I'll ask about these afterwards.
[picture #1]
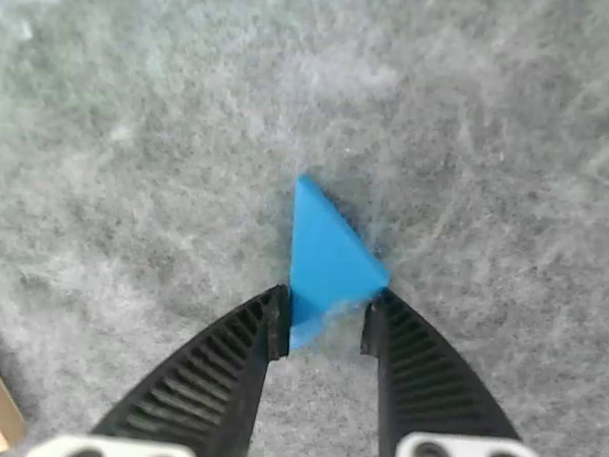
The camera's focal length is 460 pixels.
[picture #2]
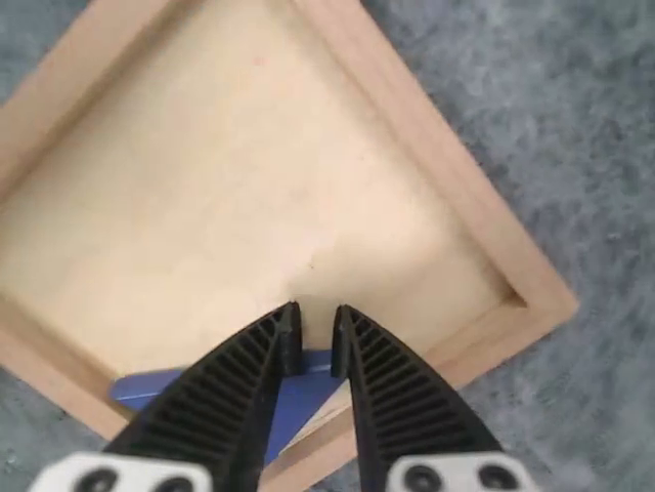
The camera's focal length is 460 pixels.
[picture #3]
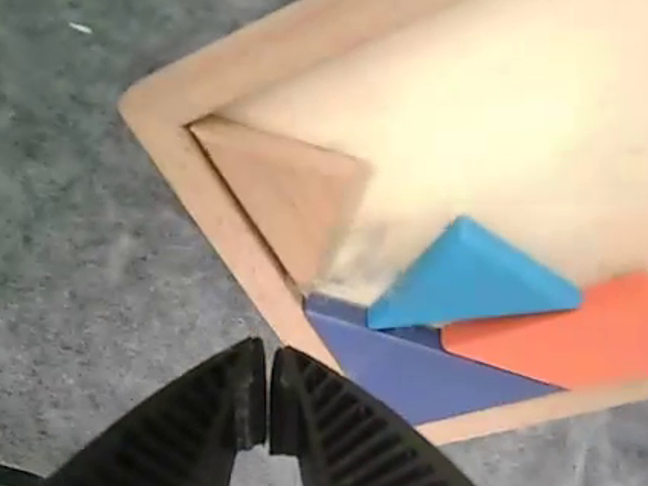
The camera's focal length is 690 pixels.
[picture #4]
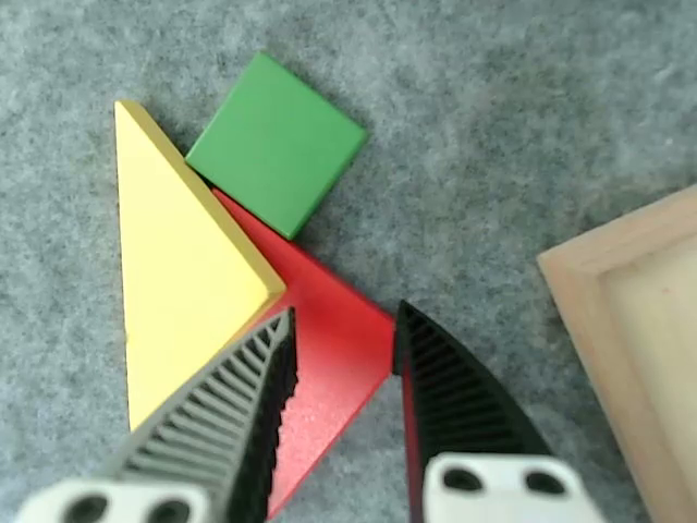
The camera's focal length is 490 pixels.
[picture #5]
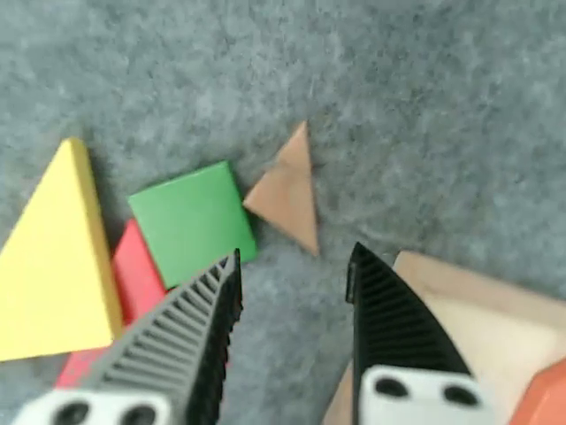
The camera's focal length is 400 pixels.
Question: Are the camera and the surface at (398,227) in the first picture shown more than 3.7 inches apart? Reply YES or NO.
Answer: YES.

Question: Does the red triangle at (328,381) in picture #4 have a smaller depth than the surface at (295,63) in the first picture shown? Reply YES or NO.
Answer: NO.

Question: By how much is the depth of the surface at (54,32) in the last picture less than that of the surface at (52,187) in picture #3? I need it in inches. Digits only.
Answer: 1.1

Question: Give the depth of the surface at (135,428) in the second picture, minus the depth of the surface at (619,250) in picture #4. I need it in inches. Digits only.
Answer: -1.7

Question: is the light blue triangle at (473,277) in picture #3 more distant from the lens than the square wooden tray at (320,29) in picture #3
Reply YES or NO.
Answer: YES.

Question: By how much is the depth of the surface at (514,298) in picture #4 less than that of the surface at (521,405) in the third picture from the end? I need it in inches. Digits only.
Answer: 1.7

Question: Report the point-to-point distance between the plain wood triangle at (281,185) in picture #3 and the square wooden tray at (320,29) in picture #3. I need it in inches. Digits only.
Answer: 1.4

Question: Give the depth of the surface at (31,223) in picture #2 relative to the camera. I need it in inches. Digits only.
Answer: 4.5

